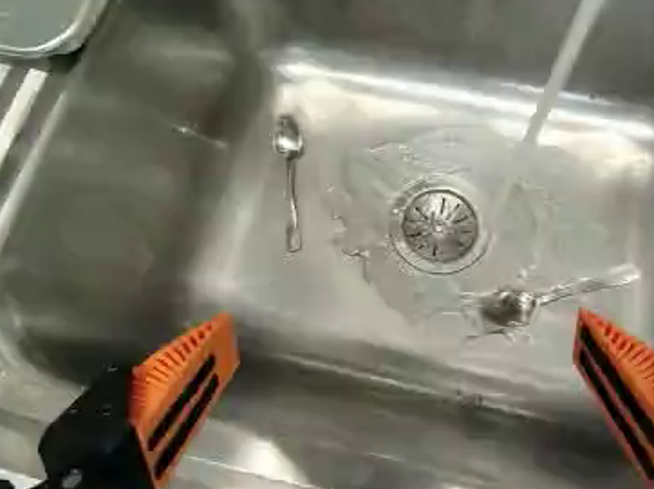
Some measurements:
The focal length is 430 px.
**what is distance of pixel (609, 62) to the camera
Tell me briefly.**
Seen from the camera, pixel (609, 62) lies at a depth of 0.390m.

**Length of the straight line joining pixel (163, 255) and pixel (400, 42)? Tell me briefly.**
In the real scene, pixel (163, 255) and pixel (400, 42) are separated by 0.326m, point to point.

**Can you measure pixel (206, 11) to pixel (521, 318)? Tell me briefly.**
Measured point to point, pixel (206, 11) and pixel (521, 318) are 0.426m apart.

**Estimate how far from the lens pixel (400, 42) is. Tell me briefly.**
Measured from the camera, pixel (400, 42) is 0.459m away.

